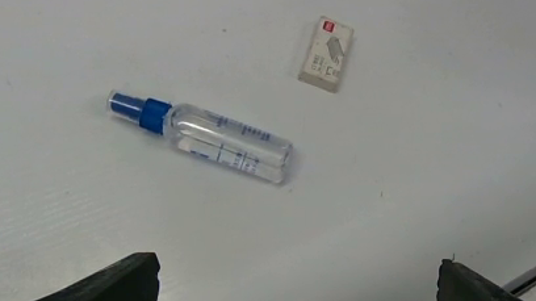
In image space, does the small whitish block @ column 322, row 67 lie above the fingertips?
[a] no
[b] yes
b
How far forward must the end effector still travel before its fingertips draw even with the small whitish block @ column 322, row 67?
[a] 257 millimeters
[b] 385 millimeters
a
